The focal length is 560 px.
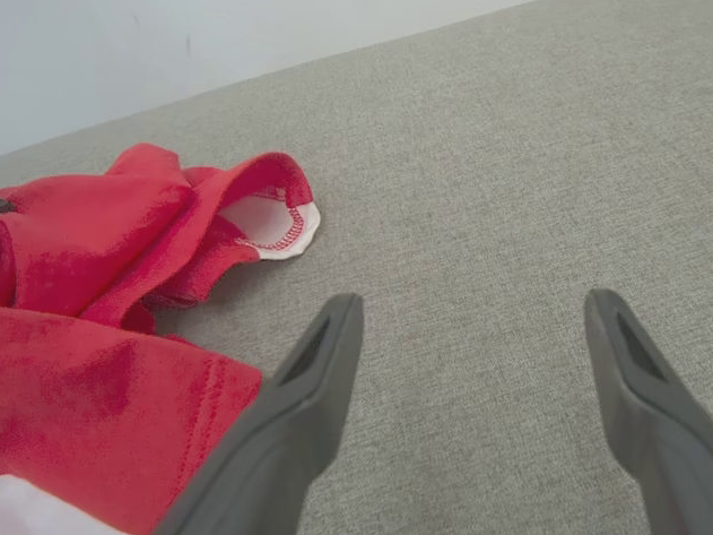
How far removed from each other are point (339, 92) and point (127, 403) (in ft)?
0.778

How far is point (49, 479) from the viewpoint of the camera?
0.679ft

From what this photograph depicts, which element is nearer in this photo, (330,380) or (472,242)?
(330,380)

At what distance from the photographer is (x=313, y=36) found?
606 mm

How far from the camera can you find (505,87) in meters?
0.311

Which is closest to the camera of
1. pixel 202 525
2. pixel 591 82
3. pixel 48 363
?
pixel 202 525

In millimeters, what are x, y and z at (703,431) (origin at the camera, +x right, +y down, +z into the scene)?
(48, 23, 67)

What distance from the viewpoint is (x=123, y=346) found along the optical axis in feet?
0.670

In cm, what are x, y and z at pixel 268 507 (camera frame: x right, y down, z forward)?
(-1.1, 3.1, 7.4)

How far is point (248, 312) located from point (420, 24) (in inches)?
18.34

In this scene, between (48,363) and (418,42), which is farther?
(418,42)

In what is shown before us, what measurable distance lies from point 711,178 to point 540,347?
0.367 feet

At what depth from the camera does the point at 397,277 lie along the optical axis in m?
0.224

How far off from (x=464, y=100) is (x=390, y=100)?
48 millimetres

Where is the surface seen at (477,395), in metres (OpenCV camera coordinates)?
(0.039, 0.042, 0.177)

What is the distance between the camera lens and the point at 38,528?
197 millimetres

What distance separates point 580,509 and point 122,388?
155mm

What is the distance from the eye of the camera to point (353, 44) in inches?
23.93

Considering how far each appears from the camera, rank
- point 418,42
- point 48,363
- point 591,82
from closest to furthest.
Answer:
point 48,363, point 591,82, point 418,42

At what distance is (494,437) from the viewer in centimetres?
16.6

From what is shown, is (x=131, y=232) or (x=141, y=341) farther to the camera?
(x=131, y=232)

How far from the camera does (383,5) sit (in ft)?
1.919

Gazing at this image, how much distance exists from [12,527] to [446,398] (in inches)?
5.74
